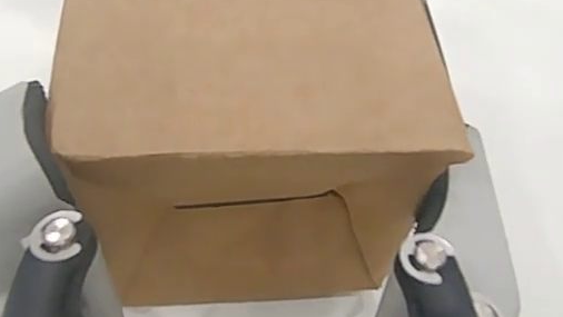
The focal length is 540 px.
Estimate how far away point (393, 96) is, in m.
0.10
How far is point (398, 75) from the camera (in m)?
0.11
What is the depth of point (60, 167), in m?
0.10
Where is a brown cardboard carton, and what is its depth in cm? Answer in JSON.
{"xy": [255, 118], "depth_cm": 9.9}
